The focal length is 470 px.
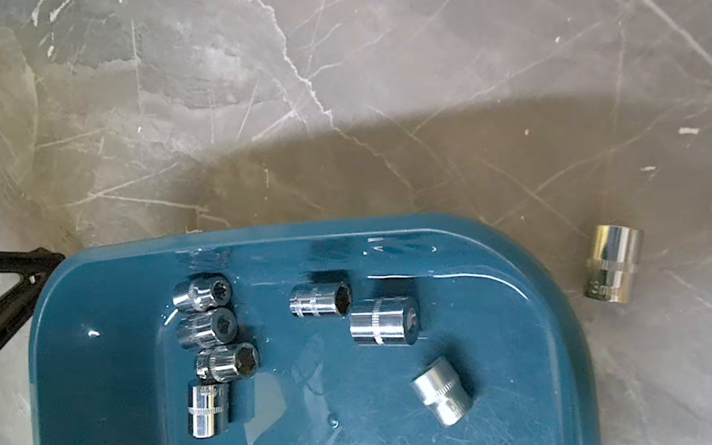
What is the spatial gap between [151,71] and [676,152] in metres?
0.28

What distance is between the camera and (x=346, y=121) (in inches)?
9.26

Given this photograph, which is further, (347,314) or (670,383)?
(347,314)

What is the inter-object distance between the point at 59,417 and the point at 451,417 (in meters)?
0.18

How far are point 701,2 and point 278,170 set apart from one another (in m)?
0.19

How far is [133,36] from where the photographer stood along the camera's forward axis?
1.004 feet

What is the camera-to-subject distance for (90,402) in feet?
0.79

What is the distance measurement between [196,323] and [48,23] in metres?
0.23

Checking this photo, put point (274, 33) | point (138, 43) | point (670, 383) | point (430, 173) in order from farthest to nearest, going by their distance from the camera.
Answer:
point (138, 43)
point (274, 33)
point (430, 173)
point (670, 383)

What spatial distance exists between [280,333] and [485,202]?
0.12 meters

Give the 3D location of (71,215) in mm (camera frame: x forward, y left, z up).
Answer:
(327, 183, 2)

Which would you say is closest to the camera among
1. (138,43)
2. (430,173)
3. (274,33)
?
(430,173)

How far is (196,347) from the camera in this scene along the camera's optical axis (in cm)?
25.1

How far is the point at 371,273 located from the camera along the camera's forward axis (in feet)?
0.72

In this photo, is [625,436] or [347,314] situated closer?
[625,436]

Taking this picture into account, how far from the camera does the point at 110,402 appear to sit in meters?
0.25

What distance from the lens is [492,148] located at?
201 mm

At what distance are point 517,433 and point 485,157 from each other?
109mm

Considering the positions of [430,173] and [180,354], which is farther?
[180,354]

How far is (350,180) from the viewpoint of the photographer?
0.23 meters

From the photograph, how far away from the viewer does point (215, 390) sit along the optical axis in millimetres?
245

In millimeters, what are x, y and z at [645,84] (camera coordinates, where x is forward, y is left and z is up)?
(176, -109, 48)

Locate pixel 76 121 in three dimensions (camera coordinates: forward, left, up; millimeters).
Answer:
(328, 177, 57)
